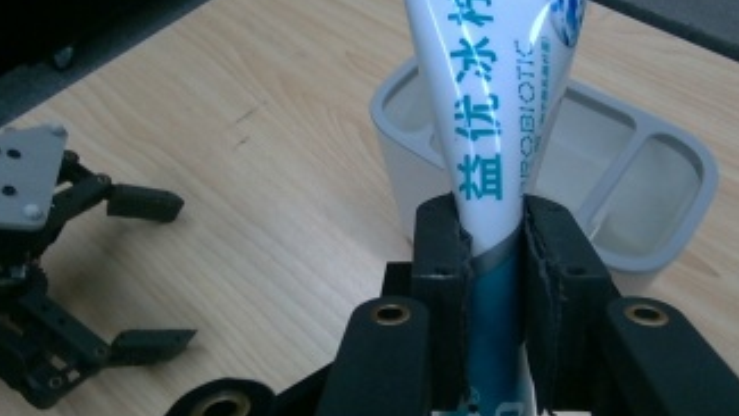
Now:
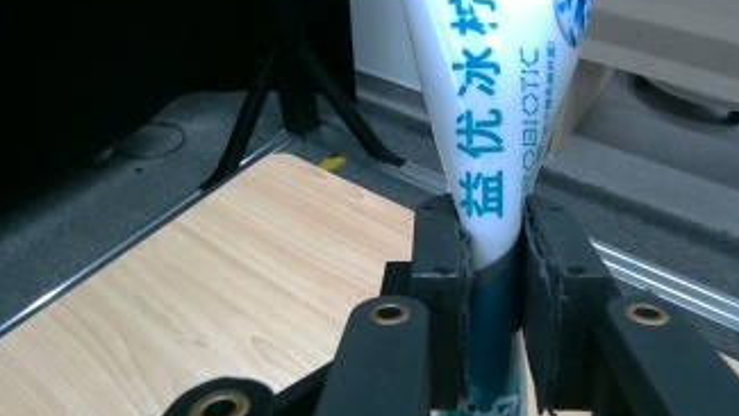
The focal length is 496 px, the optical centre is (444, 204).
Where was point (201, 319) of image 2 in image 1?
[300, 37]
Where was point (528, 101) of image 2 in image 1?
moved
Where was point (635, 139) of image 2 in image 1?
out of view
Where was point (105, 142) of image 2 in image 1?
out of view
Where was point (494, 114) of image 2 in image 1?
moved
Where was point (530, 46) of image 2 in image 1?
moved
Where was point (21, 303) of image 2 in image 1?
hidden
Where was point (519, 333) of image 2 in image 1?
moved
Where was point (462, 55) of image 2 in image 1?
moved
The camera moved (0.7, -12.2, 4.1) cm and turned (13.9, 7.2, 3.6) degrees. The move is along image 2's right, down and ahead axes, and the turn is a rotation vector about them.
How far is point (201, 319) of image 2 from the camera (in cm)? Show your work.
Match in image 1: (300, 37)
Lens distortion: small
With the camera's turn undone = (300, 37) rotated by (-13.9, -7.2, -3.6) degrees = (232, 170)
Parallax in y = 170 - 319 = -149 px
Pixels from centre = 170 - 204 = -34 px
Depth = (focal length * move down - pixels from centre * move ahead) / parallax = (496 * (-12.2) - (-34) * 4.1) / (-149) = (-6051.2 - (-139.4)) / (-149) = -5911.8 / (-149) = 39.7 cm
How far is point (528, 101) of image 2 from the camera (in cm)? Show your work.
Match in image 1: it moved, so can't triangulate
Depth by eye: about 8.6 cm
